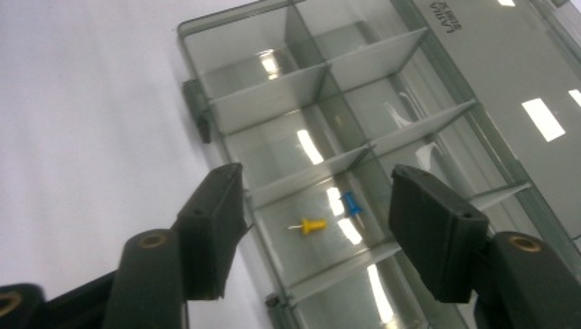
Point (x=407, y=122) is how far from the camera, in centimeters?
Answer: 19.2 cm
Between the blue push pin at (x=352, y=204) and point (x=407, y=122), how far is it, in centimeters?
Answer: 6.8 cm
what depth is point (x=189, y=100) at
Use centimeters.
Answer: 15.3 cm
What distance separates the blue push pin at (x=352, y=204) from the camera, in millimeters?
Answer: 170 mm
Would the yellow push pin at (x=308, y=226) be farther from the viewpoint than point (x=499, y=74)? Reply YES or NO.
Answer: NO
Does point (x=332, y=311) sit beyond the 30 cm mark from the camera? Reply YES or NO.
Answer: NO
